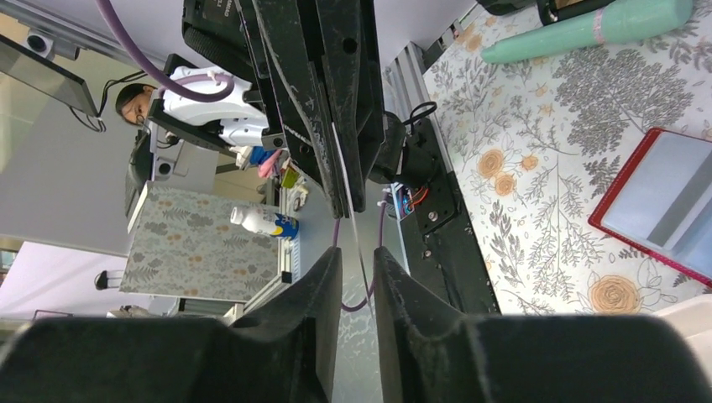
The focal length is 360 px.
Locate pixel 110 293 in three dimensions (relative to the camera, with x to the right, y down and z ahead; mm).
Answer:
(-1872, 660, 2703)

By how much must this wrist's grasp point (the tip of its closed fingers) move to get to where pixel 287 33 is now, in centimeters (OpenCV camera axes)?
(-3.3, -10.0, 2.2)

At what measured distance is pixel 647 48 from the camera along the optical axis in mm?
358

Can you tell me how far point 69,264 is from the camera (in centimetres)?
261.4

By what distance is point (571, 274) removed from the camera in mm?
360

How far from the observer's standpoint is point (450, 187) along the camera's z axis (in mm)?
523

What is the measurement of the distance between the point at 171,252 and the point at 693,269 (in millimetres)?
2242

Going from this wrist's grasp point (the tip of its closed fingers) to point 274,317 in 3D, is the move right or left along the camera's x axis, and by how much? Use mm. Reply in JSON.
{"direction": "left", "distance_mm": 17}

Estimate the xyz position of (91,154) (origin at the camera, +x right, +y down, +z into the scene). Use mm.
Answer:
(-1522, -288, 2038)

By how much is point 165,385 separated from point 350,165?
0.444 feet

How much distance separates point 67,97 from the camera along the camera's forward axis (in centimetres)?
69.0

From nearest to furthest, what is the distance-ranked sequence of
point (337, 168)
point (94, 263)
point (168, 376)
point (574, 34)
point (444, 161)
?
point (168, 376) < point (337, 168) < point (574, 34) < point (444, 161) < point (94, 263)

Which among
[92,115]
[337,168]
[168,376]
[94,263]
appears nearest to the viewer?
[168,376]

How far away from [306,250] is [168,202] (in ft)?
5.74

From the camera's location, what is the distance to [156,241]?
2.07 m

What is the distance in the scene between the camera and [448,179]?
53.3 cm

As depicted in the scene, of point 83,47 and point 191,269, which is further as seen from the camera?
point 191,269

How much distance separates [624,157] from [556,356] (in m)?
0.40

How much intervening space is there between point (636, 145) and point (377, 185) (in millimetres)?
409

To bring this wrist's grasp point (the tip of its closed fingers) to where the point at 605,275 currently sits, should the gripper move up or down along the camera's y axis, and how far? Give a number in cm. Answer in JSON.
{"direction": "down", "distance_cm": 4.7}

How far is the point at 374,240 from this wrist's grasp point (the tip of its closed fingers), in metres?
0.49

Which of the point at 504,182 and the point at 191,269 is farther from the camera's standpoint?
the point at 191,269

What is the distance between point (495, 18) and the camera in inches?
21.48

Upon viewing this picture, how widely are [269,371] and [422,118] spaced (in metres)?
0.60

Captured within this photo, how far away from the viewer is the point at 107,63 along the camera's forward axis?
27.63 inches

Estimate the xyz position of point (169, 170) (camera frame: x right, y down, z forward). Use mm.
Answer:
(-434, -81, 823)

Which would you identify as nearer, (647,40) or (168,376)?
(168,376)
